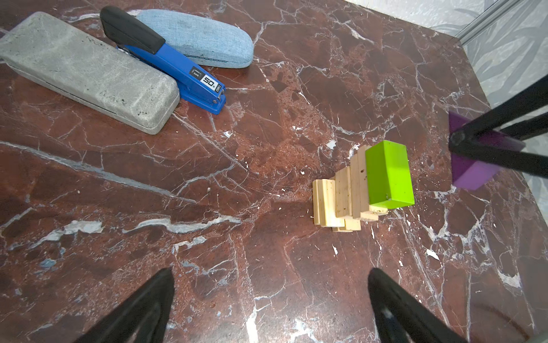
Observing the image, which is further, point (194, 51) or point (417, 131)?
point (417, 131)

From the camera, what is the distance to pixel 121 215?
0.695 feet

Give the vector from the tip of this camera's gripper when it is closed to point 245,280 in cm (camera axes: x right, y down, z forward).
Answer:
(-3.2, 7.1, 13.6)

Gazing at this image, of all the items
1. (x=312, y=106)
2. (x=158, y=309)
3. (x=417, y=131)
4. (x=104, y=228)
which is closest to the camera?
(x=158, y=309)

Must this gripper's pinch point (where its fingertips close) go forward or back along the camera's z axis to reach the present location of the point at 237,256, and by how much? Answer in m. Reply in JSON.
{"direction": "forward", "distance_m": 0.140}

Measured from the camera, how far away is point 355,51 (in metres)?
0.43

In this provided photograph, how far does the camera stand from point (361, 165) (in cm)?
23.2

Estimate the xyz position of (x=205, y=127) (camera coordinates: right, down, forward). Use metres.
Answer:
(-0.095, -0.058, 0.271)

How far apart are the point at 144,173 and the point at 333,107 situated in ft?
1.03

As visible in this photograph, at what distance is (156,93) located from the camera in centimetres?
22.8

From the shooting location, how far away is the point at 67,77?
20.4cm

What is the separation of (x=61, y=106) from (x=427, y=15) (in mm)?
851

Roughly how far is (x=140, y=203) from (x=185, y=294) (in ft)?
0.35

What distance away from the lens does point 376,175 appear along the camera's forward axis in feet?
0.67

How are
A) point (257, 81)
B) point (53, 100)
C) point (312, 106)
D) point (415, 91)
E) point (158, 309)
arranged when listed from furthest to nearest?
point (415, 91), point (312, 106), point (257, 81), point (53, 100), point (158, 309)

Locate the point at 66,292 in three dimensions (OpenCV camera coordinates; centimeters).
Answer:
(-19.5, 10.7, 18.1)

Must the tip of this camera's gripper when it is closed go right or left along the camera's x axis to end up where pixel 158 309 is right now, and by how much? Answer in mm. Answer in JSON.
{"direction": "left", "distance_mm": 49}

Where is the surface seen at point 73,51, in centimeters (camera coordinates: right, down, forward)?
(-22.2, -12.5, 21.4)

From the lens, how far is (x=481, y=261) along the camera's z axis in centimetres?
35.6

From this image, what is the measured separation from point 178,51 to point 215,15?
153 millimetres

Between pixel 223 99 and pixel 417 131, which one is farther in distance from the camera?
pixel 417 131

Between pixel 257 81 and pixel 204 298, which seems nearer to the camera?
pixel 204 298

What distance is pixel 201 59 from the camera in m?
0.28

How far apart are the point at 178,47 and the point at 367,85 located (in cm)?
36.0

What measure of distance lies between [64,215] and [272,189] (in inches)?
8.96

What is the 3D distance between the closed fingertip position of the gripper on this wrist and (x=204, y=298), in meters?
0.16

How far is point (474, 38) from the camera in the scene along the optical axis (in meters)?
0.62
